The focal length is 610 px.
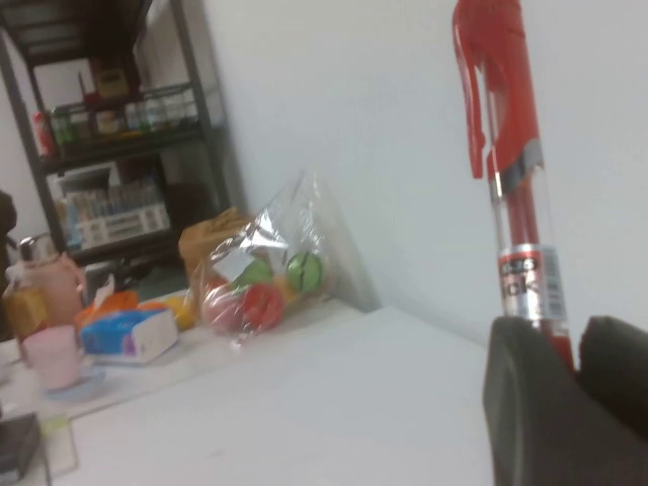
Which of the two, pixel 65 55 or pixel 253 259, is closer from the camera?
pixel 253 259

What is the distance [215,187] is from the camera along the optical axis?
1955mm

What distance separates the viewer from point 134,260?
2.36 m

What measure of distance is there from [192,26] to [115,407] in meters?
1.36

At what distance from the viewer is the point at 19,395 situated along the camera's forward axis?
1.03 metres

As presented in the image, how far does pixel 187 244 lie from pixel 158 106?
88.1 centimetres

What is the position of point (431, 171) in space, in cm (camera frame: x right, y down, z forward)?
(16.2, -11.0, 85.5)

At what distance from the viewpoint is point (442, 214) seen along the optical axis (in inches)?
33.66

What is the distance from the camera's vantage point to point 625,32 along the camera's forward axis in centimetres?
52.2

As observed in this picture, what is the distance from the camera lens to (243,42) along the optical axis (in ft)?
4.89

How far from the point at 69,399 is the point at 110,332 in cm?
13.6

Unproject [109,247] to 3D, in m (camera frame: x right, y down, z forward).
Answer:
(-0.634, -0.007, 1.892)

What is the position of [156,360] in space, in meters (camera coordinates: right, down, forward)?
(-0.275, 0.192, 1.061)

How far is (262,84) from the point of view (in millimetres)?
1438

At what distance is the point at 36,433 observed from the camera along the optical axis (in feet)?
2.63

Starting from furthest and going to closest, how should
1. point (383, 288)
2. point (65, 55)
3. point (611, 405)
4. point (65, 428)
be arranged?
1. point (65, 55)
2. point (383, 288)
3. point (65, 428)
4. point (611, 405)

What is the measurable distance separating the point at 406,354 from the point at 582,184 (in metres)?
0.36

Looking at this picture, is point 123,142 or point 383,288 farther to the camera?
point 123,142

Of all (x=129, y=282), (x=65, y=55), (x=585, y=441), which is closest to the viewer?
(x=585, y=441)

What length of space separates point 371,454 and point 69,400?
54.6 cm

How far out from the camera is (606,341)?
0.11m

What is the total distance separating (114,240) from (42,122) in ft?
1.55

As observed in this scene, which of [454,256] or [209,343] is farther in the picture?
[209,343]
